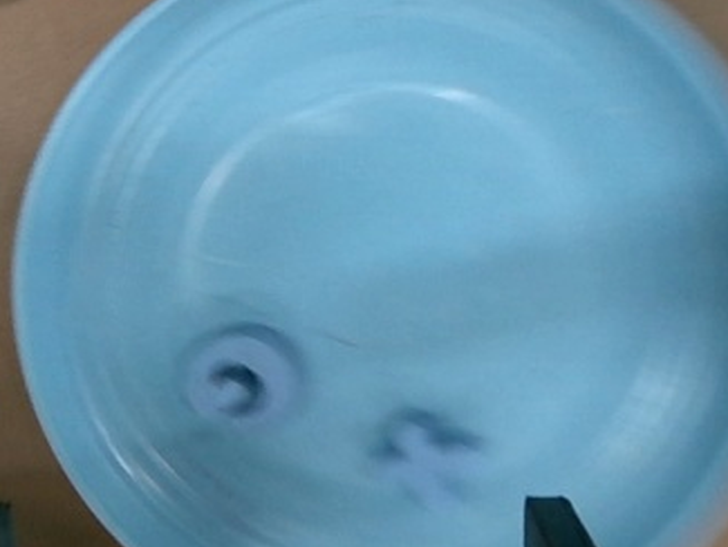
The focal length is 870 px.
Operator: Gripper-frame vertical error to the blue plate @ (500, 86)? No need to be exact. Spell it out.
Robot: eight centimetres up
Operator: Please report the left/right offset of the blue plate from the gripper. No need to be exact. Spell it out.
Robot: six centimetres right
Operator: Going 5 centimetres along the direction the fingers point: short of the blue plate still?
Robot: yes
